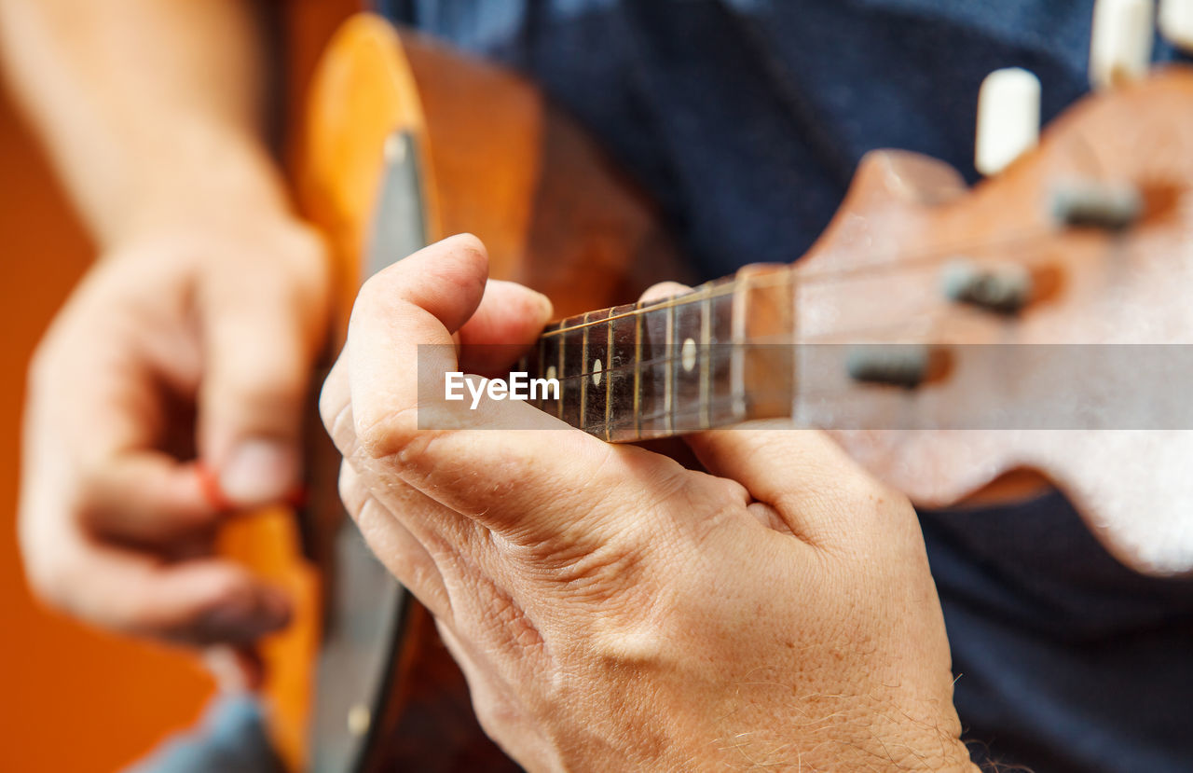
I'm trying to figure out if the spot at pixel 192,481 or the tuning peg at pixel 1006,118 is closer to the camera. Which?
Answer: the tuning peg at pixel 1006,118
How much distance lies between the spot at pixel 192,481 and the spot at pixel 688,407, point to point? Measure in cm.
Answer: around 20.6 cm
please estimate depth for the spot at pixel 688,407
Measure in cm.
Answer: around 15.1 cm
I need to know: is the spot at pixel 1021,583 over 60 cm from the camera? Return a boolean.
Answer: false
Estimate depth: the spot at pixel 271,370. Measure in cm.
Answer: around 28.6 cm
